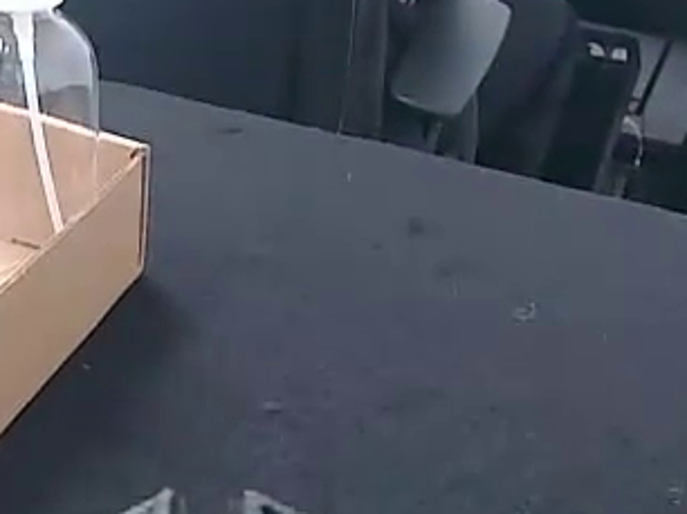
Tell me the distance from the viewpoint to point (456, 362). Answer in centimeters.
Approximately 32.1 centimeters.

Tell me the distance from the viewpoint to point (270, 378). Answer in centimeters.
Approximately 30.3 centimeters.

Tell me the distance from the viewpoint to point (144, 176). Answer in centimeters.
Approximately 31.8 centimeters.

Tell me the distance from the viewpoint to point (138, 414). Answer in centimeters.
Approximately 28.3 centimeters.

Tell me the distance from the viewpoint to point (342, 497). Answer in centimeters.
Approximately 26.8 centimeters.

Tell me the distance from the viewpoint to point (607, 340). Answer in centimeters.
Approximately 34.0 centimeters.

